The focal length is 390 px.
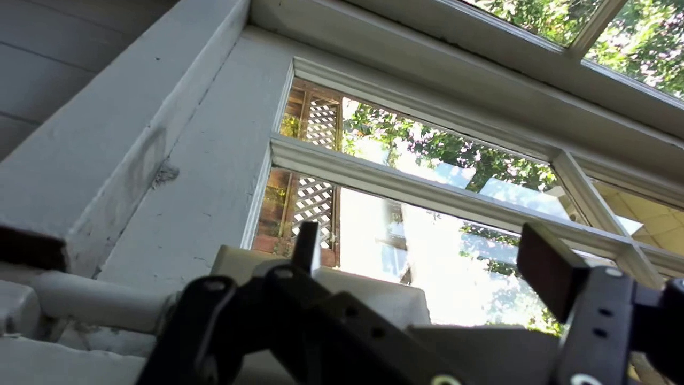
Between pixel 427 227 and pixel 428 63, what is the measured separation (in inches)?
10.59

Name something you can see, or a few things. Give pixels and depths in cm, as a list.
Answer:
- white pipe (101,302): 16.6 cm
- switch (380,294): 19.7 cm

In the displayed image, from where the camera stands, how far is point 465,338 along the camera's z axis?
0.302 feet

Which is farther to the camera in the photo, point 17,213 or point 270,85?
point 270,85

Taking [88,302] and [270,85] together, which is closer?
[88,302]

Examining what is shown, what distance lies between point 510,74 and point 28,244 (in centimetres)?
58.7

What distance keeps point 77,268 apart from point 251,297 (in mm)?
117

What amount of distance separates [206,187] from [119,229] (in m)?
0.067

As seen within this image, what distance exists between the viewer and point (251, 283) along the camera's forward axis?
0.397ft

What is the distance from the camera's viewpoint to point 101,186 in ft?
0.616

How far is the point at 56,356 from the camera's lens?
0.452ft

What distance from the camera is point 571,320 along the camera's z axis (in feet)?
0.295

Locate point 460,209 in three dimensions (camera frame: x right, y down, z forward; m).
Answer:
(0.116, 0.016, 0.393)

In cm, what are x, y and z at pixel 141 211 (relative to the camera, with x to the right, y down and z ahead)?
(-12.7, 1.1, 24.6)

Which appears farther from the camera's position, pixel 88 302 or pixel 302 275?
pixel 88 302

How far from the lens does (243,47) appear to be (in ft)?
1.503

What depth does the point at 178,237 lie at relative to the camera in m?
0.241

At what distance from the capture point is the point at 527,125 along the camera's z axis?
0.589 meters
